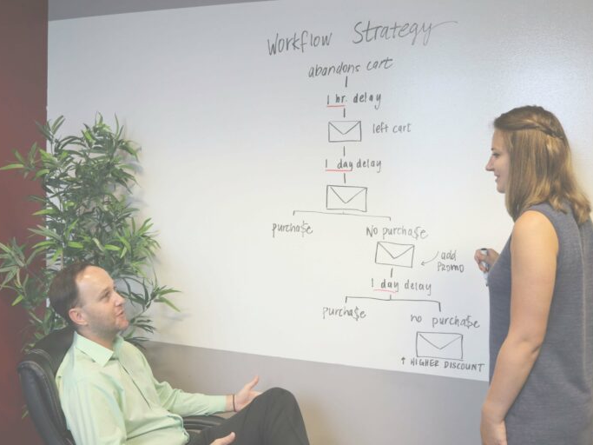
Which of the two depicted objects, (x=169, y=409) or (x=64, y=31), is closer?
(x=169, y=409)

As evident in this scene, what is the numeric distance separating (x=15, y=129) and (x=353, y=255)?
1.73m

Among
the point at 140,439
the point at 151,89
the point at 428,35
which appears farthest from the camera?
the point at 151,89

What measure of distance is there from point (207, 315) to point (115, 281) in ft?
1.62

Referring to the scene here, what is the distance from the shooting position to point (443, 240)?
2.15m

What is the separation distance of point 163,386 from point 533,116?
63.7 inches

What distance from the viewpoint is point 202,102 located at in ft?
8.14

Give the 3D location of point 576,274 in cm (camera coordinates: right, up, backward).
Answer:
(67, -12, -129)

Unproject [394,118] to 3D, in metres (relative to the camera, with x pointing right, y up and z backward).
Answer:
(0.40, 0.42, -2.19)

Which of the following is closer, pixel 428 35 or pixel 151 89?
pixel 428 35

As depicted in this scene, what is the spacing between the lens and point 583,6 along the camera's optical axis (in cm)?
195

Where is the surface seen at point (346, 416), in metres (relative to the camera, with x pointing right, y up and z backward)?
(0.22, -0.84, -2.33)

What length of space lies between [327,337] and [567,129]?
1.25m

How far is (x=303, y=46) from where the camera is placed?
231 cm

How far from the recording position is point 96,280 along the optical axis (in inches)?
72.3

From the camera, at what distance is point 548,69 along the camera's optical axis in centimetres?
200

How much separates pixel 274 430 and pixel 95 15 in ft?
6.99

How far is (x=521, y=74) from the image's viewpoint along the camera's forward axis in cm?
203

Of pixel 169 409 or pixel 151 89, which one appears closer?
pixel 169 409

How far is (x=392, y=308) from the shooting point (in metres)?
2.22

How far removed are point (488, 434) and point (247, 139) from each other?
1.56 meters

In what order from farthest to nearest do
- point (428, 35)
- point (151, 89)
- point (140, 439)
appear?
point (151, 89) > point (428, 35) > point (140, 439)

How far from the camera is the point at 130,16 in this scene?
257 cm
